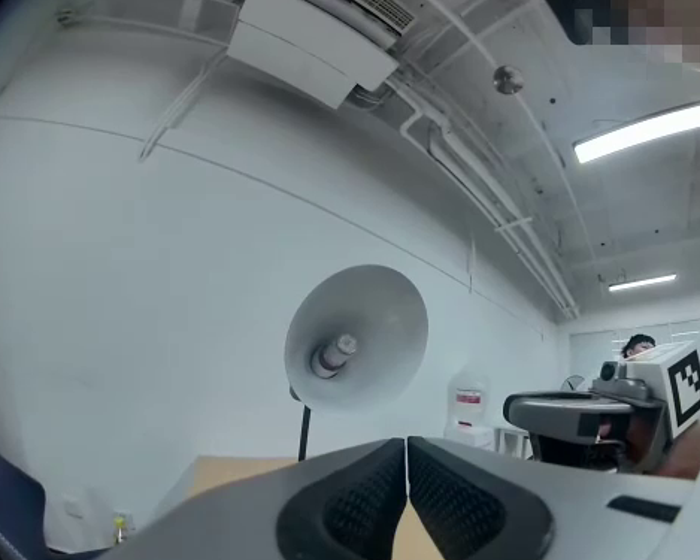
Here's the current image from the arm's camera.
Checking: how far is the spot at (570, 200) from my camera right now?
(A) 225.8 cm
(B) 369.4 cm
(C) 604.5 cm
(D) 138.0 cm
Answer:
A
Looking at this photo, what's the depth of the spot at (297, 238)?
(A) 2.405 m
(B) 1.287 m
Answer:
B
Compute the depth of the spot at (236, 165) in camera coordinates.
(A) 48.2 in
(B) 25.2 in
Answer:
A
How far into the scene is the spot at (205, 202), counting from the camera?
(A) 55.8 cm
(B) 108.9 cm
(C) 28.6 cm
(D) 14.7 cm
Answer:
B
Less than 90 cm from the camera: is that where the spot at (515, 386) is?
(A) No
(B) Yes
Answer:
A
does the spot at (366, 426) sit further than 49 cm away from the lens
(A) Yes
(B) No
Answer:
A
